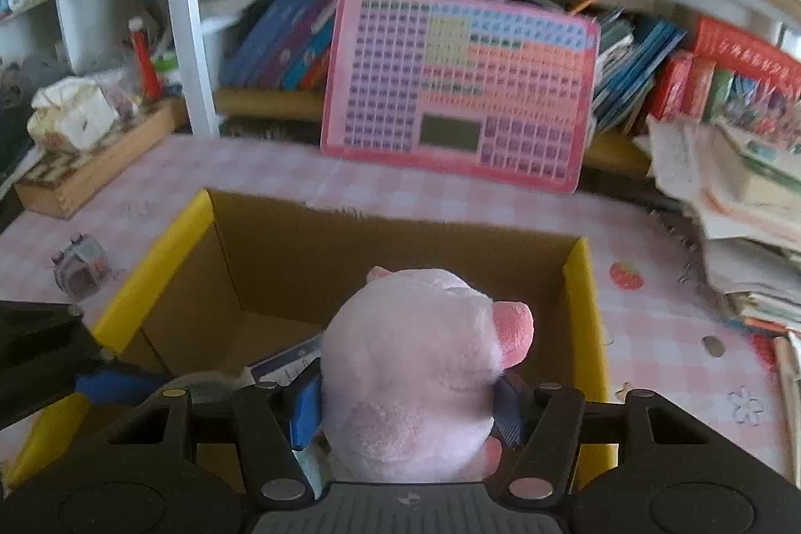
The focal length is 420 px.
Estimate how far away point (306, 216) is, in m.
0.25
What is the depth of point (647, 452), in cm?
6.1
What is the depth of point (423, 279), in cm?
13.1
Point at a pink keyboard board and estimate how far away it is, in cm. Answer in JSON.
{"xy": [460, 88], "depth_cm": 45.7}
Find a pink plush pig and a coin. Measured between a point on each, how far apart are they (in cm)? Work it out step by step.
Pink plush pig: at (414, 371), depth ~ 11.2 cm
Coin: at (713, 345), depth ~ 31.5 cm
Gap in the image plane ~ 29.1 cm
Depth gap = 31.5 - 11.2 = 20.3 cm
Straight-line distance = sqrt(gap in the image plane**2 + depth gap**2) = sqrt(29.1**2 + 20.3**2) = 35.5 cm
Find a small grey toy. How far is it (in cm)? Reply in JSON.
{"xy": [79, 265], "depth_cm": 31.2}
